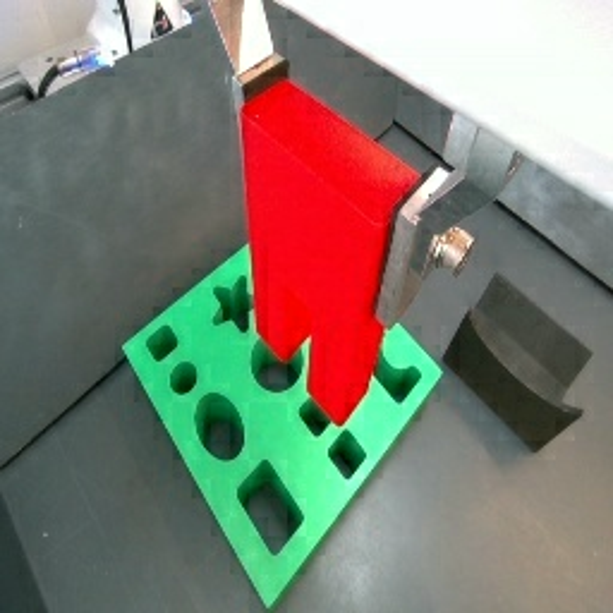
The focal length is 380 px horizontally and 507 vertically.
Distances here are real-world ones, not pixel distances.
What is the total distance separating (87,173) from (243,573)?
1.060 feet

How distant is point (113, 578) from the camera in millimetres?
327

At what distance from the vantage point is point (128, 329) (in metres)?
0.419

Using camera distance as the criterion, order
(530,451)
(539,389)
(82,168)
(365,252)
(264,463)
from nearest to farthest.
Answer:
1. (365,252)
2. (264,463)
3. (82,168)
4. (530,451)
5. (539,389)

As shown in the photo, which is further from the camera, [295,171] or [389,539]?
[389,539]

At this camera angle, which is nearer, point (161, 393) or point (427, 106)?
point (161, 393)

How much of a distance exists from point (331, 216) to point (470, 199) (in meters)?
0.043

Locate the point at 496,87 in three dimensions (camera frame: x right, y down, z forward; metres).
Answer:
(0.036, -0.030, 0.067)

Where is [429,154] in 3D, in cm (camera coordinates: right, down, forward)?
(21.3, -19.0, 60.9)

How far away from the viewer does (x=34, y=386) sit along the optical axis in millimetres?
361

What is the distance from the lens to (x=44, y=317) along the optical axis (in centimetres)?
35.6

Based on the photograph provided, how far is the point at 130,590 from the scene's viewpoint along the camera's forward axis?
0.324 metres

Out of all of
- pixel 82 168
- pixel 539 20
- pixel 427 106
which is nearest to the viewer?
pixel 539 20

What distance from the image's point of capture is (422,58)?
0.244 ft

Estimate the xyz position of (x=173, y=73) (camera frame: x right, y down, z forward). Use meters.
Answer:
(-0.136, -0.192, 0.404)

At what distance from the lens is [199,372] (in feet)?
1.192

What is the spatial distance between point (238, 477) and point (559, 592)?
11.79 inches

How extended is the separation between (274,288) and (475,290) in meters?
0.394

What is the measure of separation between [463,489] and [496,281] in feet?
0.636

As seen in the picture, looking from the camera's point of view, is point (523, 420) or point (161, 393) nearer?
point (161, 393)

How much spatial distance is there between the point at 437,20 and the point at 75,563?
405 millimetres

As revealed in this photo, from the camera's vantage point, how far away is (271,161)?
134mm

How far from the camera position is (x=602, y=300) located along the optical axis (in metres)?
0.486
